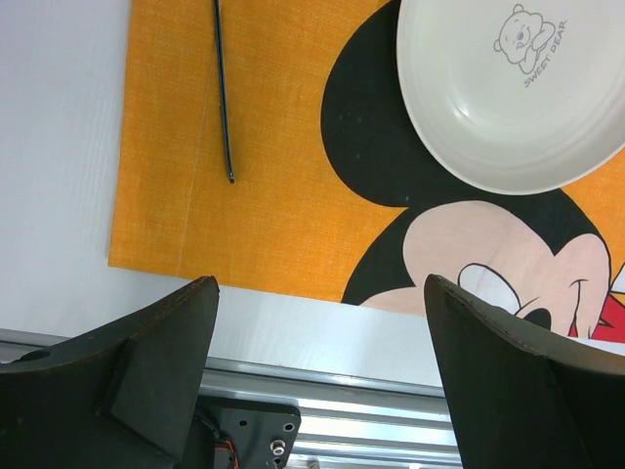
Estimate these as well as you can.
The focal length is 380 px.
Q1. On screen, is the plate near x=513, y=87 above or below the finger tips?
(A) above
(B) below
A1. A

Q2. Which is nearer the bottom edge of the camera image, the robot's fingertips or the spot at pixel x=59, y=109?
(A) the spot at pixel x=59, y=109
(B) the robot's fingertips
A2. B

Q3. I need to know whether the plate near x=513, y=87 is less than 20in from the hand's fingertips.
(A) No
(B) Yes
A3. B

